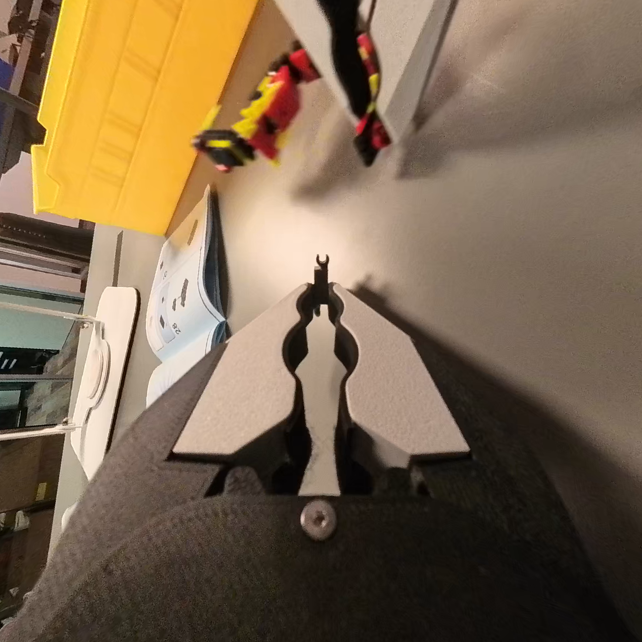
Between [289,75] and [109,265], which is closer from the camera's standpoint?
[289,75]

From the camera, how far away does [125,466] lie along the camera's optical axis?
0.06m

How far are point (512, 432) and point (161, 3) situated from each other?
0.35m

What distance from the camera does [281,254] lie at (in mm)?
189

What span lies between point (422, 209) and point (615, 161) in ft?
0.20

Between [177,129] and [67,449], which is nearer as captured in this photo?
[177,129]

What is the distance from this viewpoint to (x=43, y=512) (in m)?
2.02

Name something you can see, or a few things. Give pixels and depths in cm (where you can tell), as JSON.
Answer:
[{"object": "yellow bin", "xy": [133, 88], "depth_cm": 23.7}, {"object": "open instruction booklet", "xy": [187, 299], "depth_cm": 23.1}, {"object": "grey table", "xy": [506, 230], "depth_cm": 10.7}, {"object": "clear plastic stand", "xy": [98, 365]}]

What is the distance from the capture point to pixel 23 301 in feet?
10.71

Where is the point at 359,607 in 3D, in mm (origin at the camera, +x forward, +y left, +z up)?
(42, -5, -40)

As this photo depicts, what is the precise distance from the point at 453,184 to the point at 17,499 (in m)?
2.93

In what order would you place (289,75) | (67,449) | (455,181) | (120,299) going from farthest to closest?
(67,449), (120,299), (289,75), (455,181)

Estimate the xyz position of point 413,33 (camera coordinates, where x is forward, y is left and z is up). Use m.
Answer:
(0.086, -0.028, 0.085)

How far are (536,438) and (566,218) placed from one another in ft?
0.23

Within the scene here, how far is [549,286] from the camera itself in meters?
0.10

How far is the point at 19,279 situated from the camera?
3.16 metres

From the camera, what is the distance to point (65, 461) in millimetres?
440

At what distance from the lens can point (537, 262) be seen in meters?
0.10
